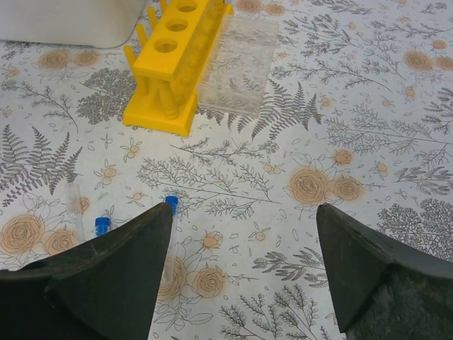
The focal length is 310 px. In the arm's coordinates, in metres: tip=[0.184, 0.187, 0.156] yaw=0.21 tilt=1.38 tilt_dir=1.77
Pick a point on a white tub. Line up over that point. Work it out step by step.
White tub: at (93, 23)
Going straight down, the gripper lands at: (242, 273)
Gap right in the image ~ -0.187 m
Gap up in the image ~ 0.293 m
Image right, in the arm's axes = (cos(yaw), sin(yaw)) = (cos(0.21), sin(0.21)) = (0.978, 0.208)
Image up, in the arm's axes = (-sin(yaw), cos(yaw)) = (-0.208, 0.978)
Move = gap right * image right + gap up * image up = -0.187 * (0.978, 0.208) + 0.293 * (-0.208, 0.978) = (-0.244, 0.248) m
Target = tip + move = (0.184, 0.187) + (-0.244, 0.248) = (-0.060, 0.435) m
Distance to move = sqrt((-0.244)**2 + 0.248**2) = 0.348 m
Lined up to begin with (within 0.02 m)? 0.348 >= 0.02, so no
